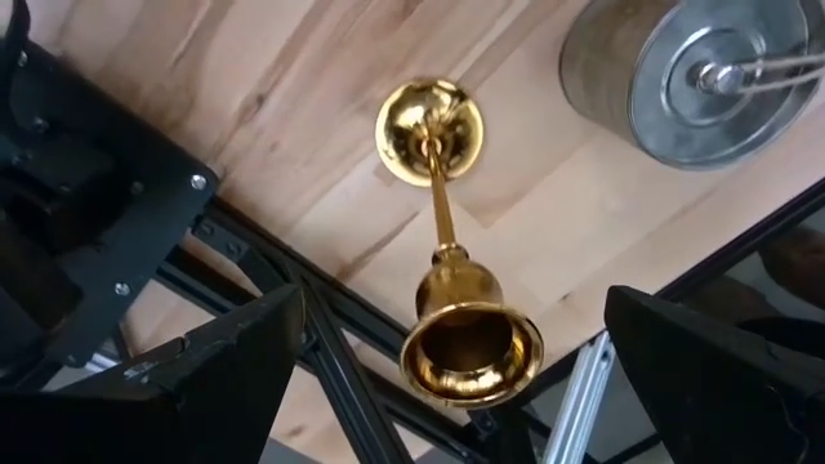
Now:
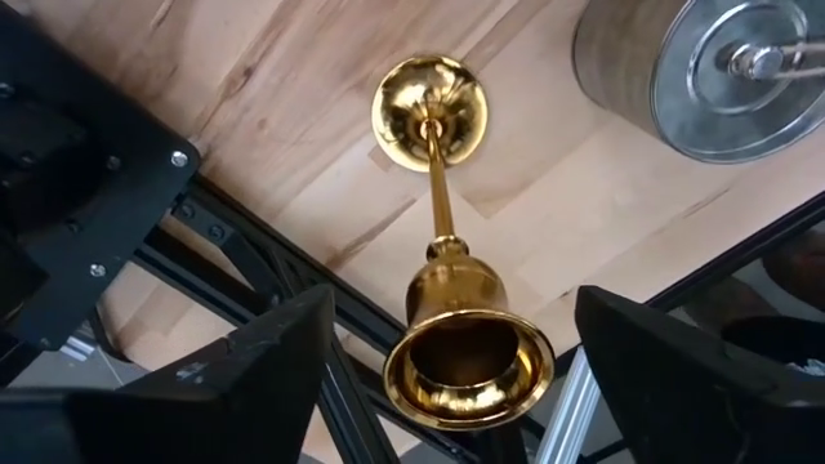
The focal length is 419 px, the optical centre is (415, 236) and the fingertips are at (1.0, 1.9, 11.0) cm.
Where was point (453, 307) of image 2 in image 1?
[456, 301]
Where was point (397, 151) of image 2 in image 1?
[400, 167]
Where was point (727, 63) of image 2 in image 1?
[696, 80]
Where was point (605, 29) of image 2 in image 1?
[587, 50]
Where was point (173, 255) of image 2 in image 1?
[193, 273]
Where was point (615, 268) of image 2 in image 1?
[611, 270]
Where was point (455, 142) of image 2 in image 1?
[454, 157]
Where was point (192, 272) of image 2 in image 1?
[211, 288]
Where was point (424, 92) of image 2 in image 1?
[424, 113]
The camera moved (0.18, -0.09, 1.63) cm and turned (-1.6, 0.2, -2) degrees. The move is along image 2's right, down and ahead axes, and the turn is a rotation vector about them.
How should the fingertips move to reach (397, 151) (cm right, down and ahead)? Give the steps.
Same point in image 1: (400, 167)
Lens distortion: small
Without the rotation = (400, 167) rotated by (1.6, -0.2, 2) degrees = (401, 154)
Parallax in x = 401 - 397 = 4 px, too small to triangulate
Depth ≈ 24.7 cm
Right of the camera = (x - centre x) × depth / focal length = (397 - 415) × 24.7 / 419 = -1.1 cm
Down from the camera = (y - centre y) × depth / focal length = (151 - 236) × 24.7 / 419 = -5.0 cm
From the fingertips = (right, down, depth) - fingertips = (-1.1, -5.0, 24.7) - (1.0, 1.9, 11.0) = (-2.1, -6.9, 13.7) cm
If I closed now, would that point be between the fingertips? no
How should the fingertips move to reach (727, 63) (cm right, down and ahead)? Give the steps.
Same point in image 1: (696, 80)
Lens distortion: small
Without the rotation = (696, 80) rotated by (1.6, -0.2, 2) degrees = (702, 77)
Parallax in x = 702 - 727 = -25 px
Pixels from centre = 702 - 415 = 287 px
Depth = (focal length × move right - pixels from centre × move ahead) / parallax = (419 × 0.18 - 287 × 1.63) / (-25) = (75.42 - 467.81) / (-25) = -392.39 / (-25) = 15.7 cm
Right of the camera ≈ 11.9 cm
Down from the camera ≈ -6.6 cm
From the fingertips = (right, down, depth) - fingertips = (11.9, -6.6, 15.7) - (1.0, 1.9, 11.0) = (10.9, -8.5, 4.7) cm
If I closed now, would that point be between the fingertips? no
